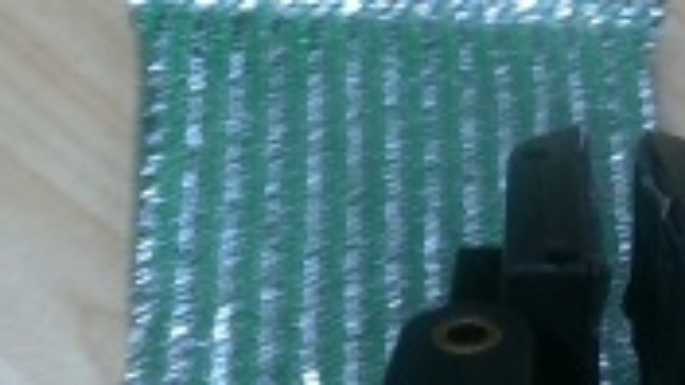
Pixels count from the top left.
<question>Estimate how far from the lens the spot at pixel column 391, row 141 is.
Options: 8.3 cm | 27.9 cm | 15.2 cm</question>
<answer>15.2 cm</answer>
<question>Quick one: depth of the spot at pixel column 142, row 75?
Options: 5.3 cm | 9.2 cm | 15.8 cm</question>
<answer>15.8 cm</answer>
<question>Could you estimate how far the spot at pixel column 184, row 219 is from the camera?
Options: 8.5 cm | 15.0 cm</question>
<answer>15.0 cm</answer>
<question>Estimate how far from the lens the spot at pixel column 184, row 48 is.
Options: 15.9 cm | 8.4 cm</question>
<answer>15.9 cm</answer>
